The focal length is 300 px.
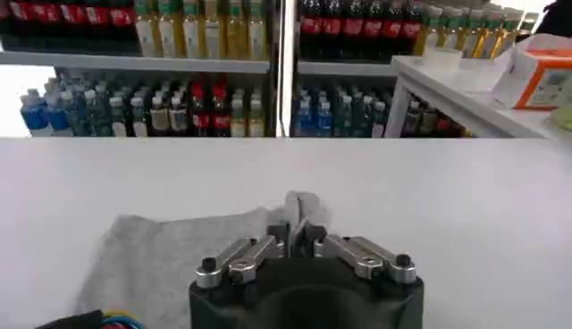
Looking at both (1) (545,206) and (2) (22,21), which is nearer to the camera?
(1) (545,206)

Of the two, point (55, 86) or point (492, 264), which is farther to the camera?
point (55, 86)

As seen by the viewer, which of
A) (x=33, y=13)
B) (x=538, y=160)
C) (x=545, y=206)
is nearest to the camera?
(x=545, y=206)

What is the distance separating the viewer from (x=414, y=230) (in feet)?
0.694

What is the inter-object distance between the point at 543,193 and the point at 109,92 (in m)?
1.171

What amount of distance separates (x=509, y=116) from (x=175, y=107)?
0.919m

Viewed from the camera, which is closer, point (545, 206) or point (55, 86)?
point (545, 206)

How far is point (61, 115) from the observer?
962mm

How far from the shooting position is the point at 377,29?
0.965 meters

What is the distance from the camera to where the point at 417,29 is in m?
0.978

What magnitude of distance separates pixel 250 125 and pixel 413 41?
61.9 cm

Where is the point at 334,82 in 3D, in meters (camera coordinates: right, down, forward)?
(0.170, -0.328, 1.113)

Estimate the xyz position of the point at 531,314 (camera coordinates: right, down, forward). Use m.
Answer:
(0.130, 0.078, 0.158)

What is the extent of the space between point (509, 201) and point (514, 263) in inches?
2.98

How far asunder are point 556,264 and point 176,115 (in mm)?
1011

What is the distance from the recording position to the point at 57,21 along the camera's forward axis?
88.9 centimetres

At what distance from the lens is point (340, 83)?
43.61 inches

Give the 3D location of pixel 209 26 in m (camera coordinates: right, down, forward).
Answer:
(-0.233, -0.418, 0.858)

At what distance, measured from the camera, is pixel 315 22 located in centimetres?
92.6

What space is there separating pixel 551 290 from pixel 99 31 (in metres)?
1.173

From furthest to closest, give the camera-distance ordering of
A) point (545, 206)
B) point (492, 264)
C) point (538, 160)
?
1. point (538, 160)
2. point (545, 206)
3. point (492, 264)

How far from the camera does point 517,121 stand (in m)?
0.448

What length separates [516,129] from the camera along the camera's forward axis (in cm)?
44.5
